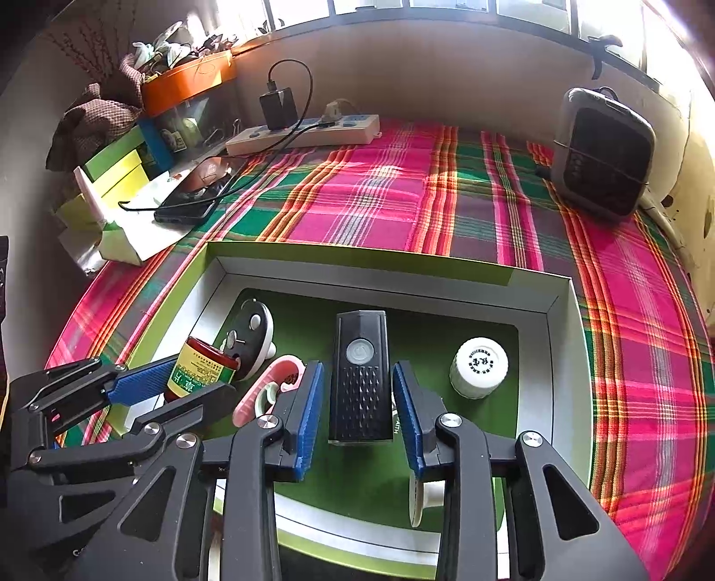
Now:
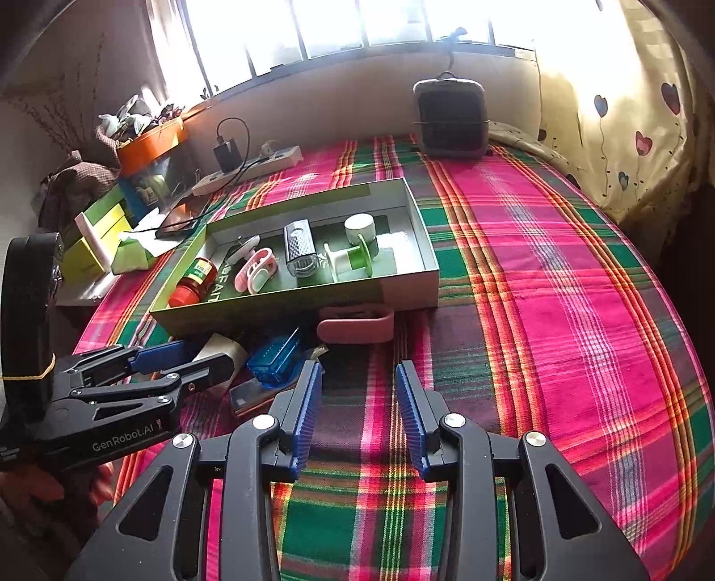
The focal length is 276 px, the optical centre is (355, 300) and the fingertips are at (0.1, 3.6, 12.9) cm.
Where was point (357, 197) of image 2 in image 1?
[482, 282]
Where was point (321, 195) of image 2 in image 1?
[421, 256]
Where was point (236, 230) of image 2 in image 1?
[256, 264]
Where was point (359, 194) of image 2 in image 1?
[488, 278]
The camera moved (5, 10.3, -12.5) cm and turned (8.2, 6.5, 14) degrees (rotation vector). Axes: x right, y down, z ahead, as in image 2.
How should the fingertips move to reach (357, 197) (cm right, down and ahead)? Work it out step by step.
Same point in image 1: (482, 282)
Lens distortion: small
Corrected for the turn = (482, 282) rotated by (-8.2, -6.5, -14) degrees = (442, 296)
Parallax in y = 296 - 197 = 99 px
Pixels from centre = 296 - 300 = -4 px
Depth = (focal length * move down - pixels from centre * move ahead) / parallax = (276 * 10.3 - (-4) * (-12.5)) / 99 = (2842.8 - 50) / 99 = 2792.8 / 99 = 28.2 cm
Right of the camera ~ 0.2 cm
Down from the camera ~ -11.1 cm
Offset = (right, down, depth) - fingertips = (0.2, -11.1, 28.2) - (0.1, 3.6, 12.9) = (0.1, -14.7, 15.3) cm
Between the fingers? no
